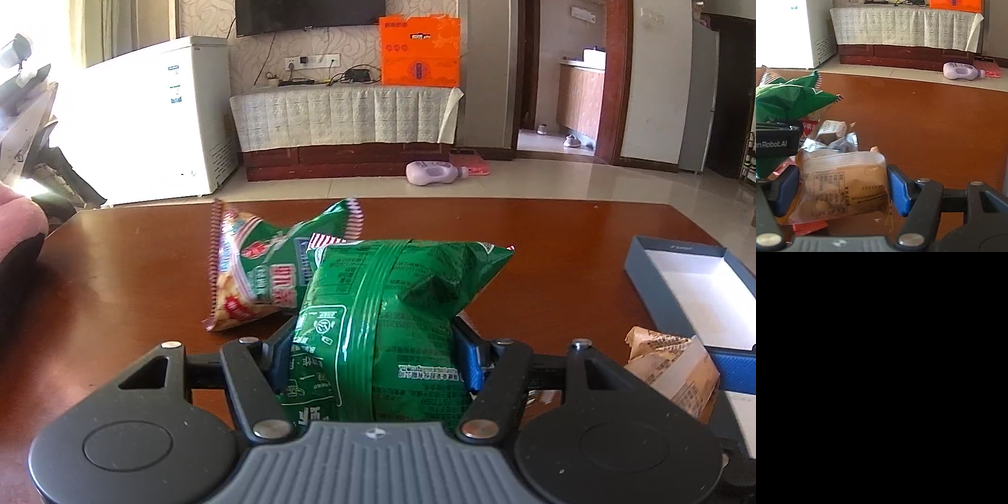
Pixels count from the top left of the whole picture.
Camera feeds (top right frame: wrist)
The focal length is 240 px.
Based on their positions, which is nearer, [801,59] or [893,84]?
[893,84]

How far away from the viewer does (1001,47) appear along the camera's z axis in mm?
2017

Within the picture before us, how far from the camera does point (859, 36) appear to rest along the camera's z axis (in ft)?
6.378

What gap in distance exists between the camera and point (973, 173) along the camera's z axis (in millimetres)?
295

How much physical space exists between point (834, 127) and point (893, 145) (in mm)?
87

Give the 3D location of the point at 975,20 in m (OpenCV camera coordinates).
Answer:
(0.720, -0.756, 1.601)

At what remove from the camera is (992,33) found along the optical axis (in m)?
1.972

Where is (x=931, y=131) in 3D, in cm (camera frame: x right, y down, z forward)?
(7.7, 0.9, 37.7)

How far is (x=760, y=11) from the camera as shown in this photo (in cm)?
175.6

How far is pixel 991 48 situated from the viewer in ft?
6.710

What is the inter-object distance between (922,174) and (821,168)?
7.82 inches

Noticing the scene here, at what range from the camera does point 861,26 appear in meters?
1.886

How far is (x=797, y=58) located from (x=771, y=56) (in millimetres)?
284

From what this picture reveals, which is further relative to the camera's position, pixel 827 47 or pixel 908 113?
pixel 827 47

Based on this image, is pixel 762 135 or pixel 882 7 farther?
pixel 882 7

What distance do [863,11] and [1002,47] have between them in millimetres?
1327

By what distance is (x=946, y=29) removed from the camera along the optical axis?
1716 mm
